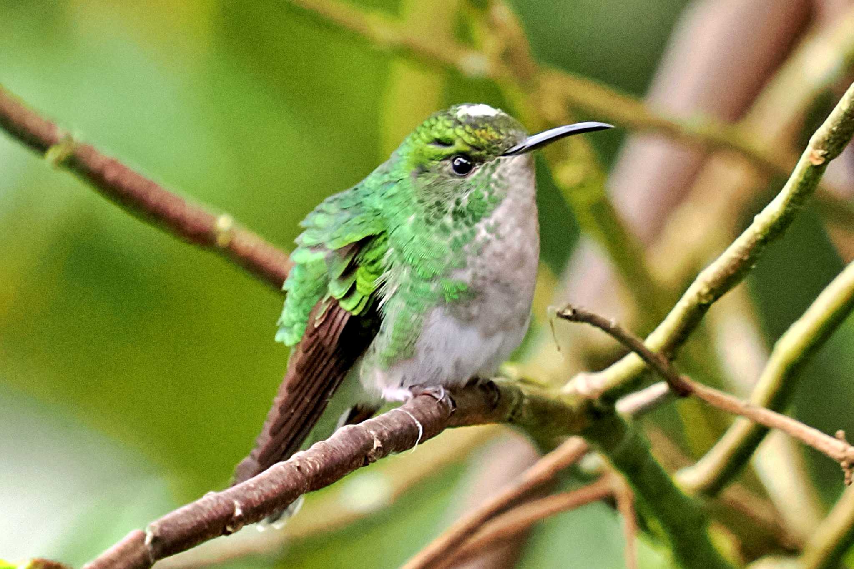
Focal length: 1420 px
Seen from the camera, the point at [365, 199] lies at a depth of 20.4 cm.
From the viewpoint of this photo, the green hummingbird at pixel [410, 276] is 19.5 cm away.
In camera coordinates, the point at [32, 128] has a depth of 19.9 cm.
